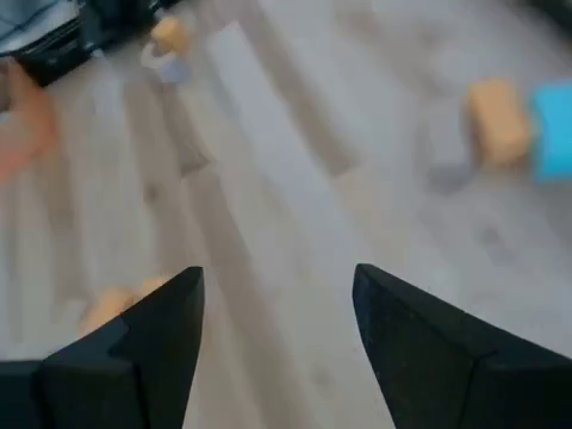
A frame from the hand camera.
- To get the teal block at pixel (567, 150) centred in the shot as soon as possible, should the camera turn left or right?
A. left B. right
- B
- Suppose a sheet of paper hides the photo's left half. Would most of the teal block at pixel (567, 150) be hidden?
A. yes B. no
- B
